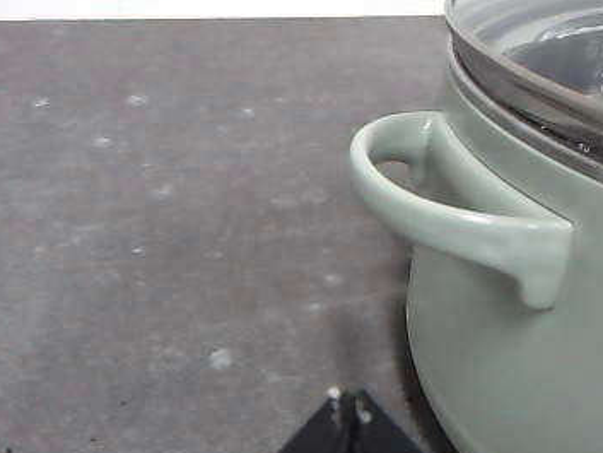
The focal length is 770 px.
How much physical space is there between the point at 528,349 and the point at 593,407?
22 mm

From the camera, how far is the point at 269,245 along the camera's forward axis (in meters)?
0.40

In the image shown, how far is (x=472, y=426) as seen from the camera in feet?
0.80

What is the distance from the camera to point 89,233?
40.7 centimetres

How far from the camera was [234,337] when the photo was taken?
1.101 ft

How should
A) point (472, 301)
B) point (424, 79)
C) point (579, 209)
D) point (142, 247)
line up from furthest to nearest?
point (424, 79) → point (142, 247) → point (472, 301) → point (579, 209)

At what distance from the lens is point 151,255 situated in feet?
1.28

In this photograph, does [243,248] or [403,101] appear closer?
[243,248]

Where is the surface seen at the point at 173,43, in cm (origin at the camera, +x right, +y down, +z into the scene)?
(-10.8, -15.5, 67.4)

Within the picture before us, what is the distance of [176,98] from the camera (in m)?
0.57

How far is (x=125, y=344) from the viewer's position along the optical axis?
332 mm

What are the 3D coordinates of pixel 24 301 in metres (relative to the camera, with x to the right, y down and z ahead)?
(-0.124, 0.034, 0.356)

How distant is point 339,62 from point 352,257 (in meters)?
0.29

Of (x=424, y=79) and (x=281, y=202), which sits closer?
(x=281, y=202)

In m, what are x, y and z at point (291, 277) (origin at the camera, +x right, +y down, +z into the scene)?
(-0.005, 0.025, 0.375)

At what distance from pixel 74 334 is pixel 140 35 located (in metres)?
0.41

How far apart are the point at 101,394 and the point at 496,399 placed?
15.8 centimetres

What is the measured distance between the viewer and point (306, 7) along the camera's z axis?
75.8cm

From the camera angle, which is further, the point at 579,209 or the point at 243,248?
the point at 243,248

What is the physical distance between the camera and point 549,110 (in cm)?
18.3

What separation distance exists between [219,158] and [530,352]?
0.31 meters

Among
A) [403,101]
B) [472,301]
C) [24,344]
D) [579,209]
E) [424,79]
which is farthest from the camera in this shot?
[424,79]

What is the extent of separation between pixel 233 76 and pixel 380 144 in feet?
1.32
